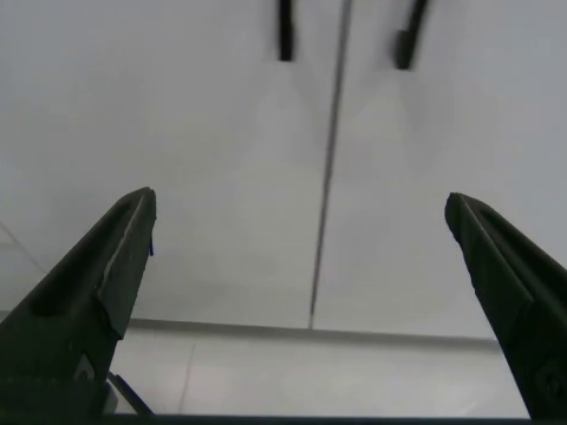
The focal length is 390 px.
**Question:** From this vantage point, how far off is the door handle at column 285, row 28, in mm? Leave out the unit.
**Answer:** 258

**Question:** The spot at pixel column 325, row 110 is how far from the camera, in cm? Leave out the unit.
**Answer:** 32.4

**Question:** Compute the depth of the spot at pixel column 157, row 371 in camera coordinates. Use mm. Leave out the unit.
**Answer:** 646

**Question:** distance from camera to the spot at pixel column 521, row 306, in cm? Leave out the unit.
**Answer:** 8.7

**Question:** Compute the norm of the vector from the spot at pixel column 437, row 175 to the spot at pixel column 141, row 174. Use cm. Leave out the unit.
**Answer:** 29.5

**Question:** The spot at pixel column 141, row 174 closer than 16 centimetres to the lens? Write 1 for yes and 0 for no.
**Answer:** 0

